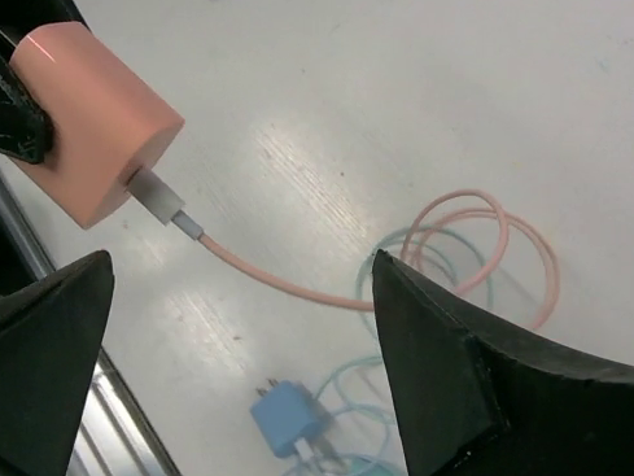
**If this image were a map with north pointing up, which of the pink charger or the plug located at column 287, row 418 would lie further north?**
the pink charger

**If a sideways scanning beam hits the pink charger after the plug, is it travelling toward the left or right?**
left

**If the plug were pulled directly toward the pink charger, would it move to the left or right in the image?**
left

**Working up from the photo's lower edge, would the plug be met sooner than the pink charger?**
yes

